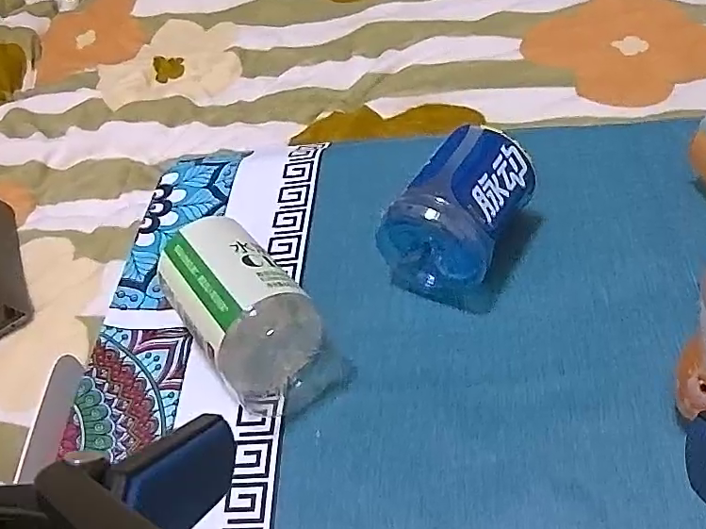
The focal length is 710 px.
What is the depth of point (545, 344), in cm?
37.0
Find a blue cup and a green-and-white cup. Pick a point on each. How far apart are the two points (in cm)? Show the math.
Blue cup: at (459, 204), depth ≈ 36.3 cm
Green-and-white cup: at (243, 298), depth ≈ 32.7 cm
Gap in the image plane ≈ 11.4 cm
Depth gap = 36.3 − 32.7 = 3.6 cm
Distance = √(gap in the image plane² + depth gap²) = √(11.4² + 3.6²) = 12.0 cm
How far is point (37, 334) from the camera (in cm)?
64.3
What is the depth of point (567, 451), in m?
0.326
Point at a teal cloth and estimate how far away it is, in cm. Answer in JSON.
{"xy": [502, 408], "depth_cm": 34.5}
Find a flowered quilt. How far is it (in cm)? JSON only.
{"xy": [378, 20], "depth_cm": 99.4}
